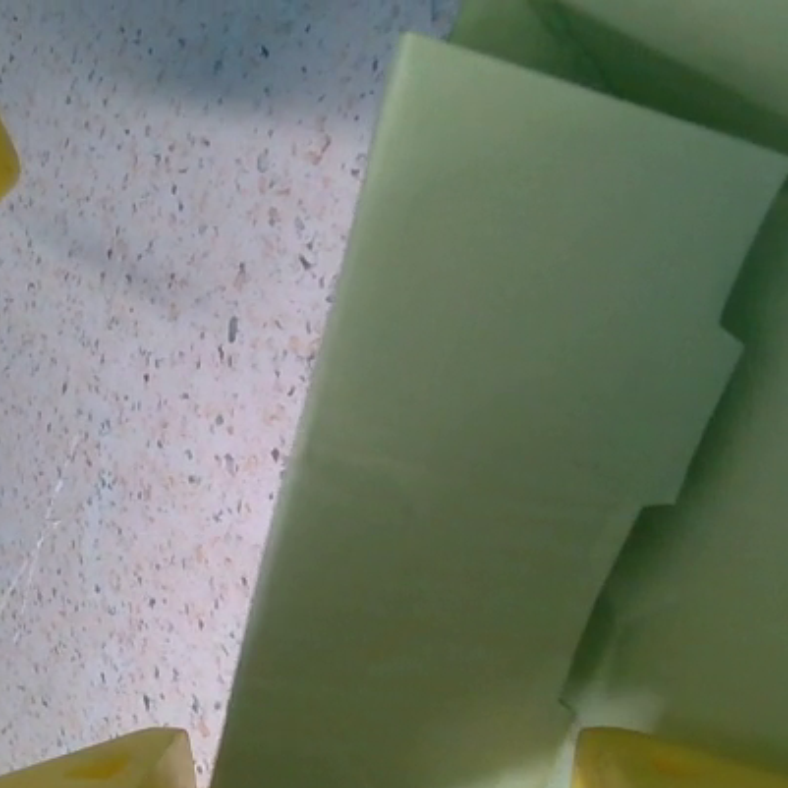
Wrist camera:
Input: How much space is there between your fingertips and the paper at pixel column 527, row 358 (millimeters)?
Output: 52 millimeters.
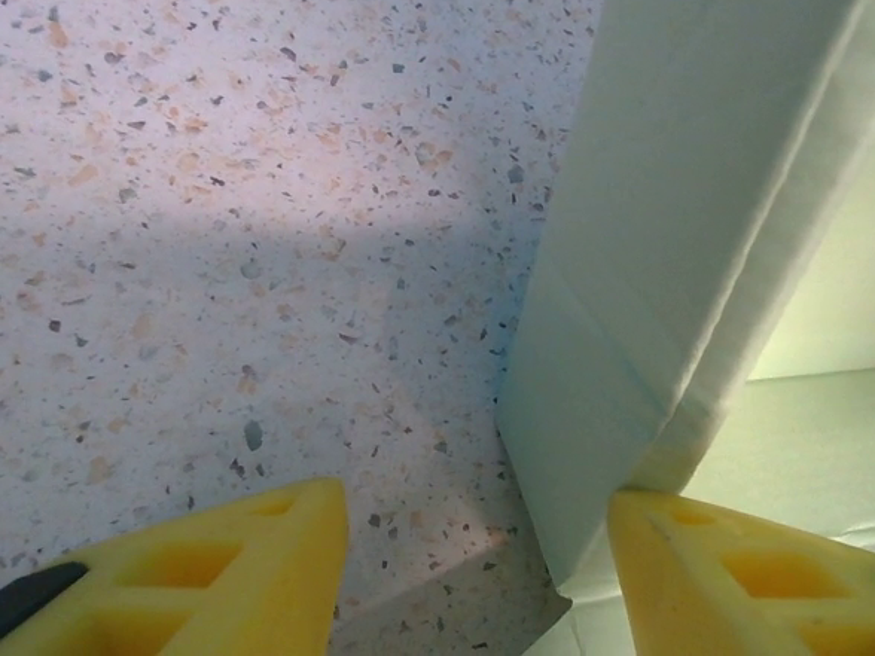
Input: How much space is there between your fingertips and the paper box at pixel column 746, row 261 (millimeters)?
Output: 56 millimeters.
